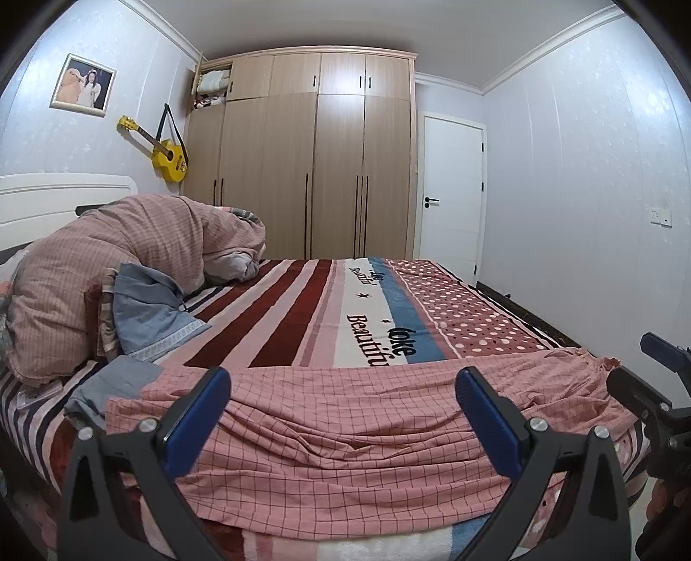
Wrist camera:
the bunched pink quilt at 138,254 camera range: 549 mm
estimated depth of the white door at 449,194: 2678 mm
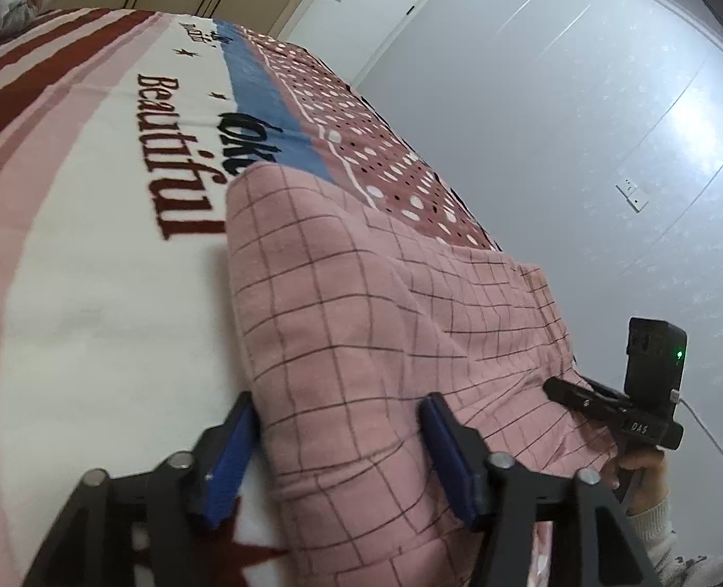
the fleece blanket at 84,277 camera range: 96 mm
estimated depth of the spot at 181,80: 267 mm
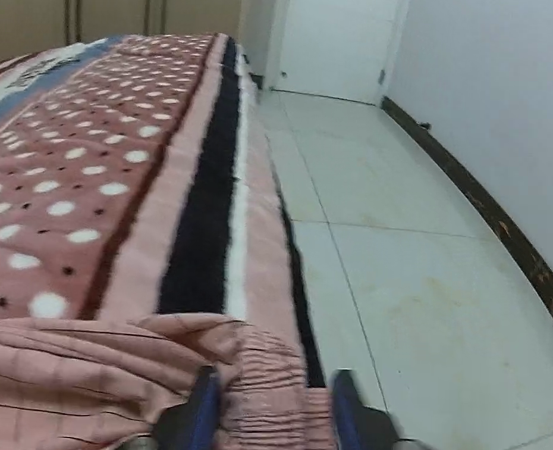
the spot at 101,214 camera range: 221 mm
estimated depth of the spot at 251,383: 114 mm
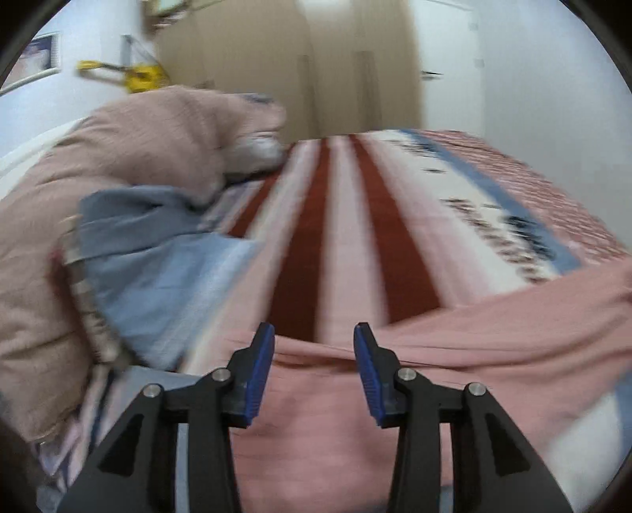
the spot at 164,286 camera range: 248 mm
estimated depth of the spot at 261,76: 1411 mm
